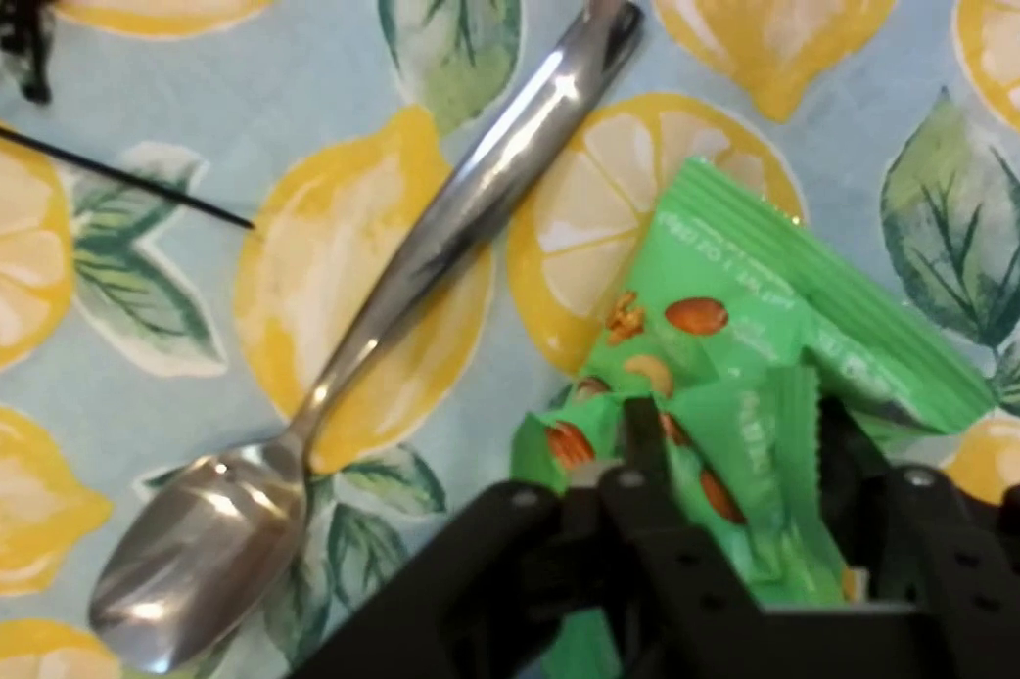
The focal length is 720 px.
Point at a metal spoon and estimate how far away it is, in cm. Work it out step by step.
Position in the image: (388, 313)
Edges: (116, 653), (616, 77)
Span in the image = √((616 − 116)² + (653 − 77)²) = 763 px
Real span ≈ 18.2 cm
Distance from the camera = focal length × real span / span in the image = 720 × 18.2 / 763 = 17.2 cm
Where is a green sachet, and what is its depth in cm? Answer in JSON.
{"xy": [750, 470], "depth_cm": 14.8}
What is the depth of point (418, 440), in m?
0.189
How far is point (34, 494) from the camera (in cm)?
19.4
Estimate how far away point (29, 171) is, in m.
0.183
